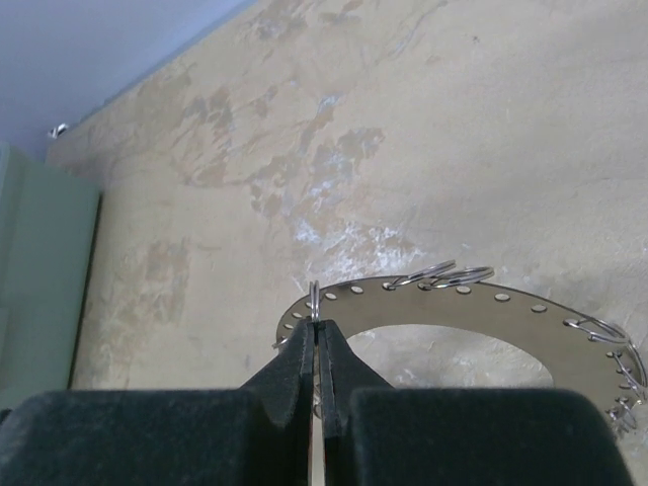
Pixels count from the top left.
In camera coordinates, pixel x=218, y=429 has a depth of 0.033 meters.
Measured from the camera, the closer of pixel x=314, y=372 and pixel x=31, y=353 is pixel x=314, y=372.
The depth of pixel x=161, y=323 is 0.411 meters.
Between pixel x=257, y=325 and pixel x=512, y=140, the greater distance from the camera belongs to pixel x=257, y=325.
Pixel x=540, y=32 has a depth from the camera of 0.246 meters.
